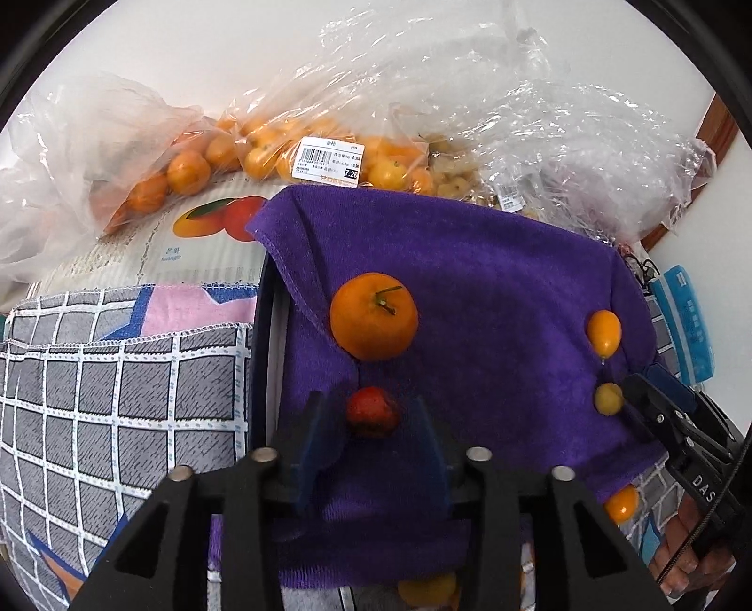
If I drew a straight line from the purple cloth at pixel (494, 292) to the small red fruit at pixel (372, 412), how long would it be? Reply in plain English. The Euclidean distance from the purple cloth to the small red fruit measures 126 millimetres.
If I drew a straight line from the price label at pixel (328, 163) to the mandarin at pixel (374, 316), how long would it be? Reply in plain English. The Euclidean distance from the price label to the mandarin measures 141 millimetres.
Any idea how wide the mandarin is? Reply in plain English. To fit around the mandarin, the fingers should spread 40 millimetres.
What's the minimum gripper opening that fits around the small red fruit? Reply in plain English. The small red fruit measures 22 millimetres across.
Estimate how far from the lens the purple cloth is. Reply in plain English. Looking through the camera, the purple cloth is about 190 millimetres away.
